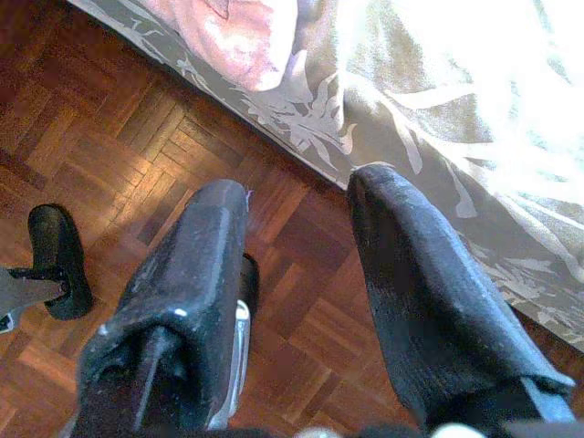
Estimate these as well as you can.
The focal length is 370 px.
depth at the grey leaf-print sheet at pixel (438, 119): 10 inches.
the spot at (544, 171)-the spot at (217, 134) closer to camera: The spot at (544, 171).
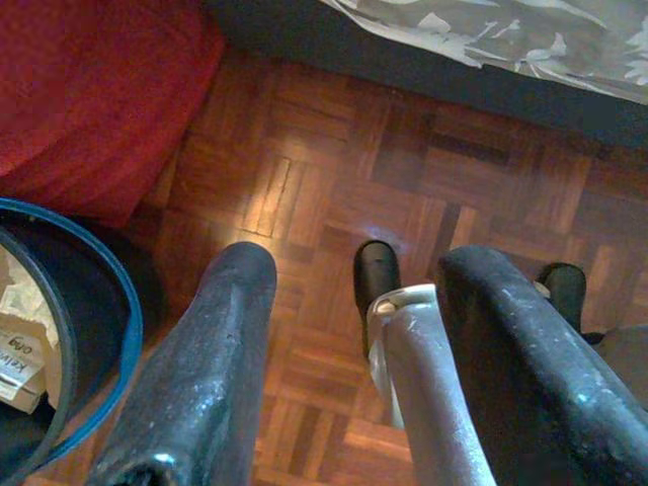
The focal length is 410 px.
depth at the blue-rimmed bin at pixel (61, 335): 14 inches.
